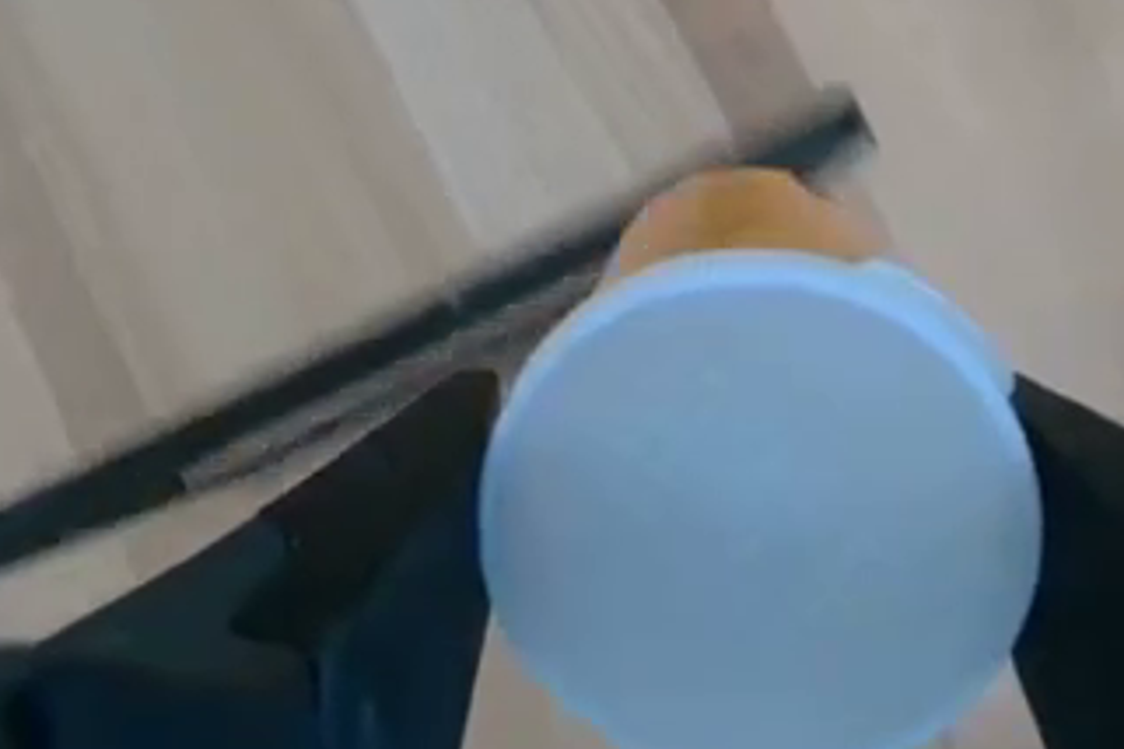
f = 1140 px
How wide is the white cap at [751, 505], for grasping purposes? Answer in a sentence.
The span of the white cap at [751, 505] from edge to edge is 0.044 metres.
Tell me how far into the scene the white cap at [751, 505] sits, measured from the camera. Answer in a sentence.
The distance from the camera to the white cap at [751, 505] is 0.087 metres.
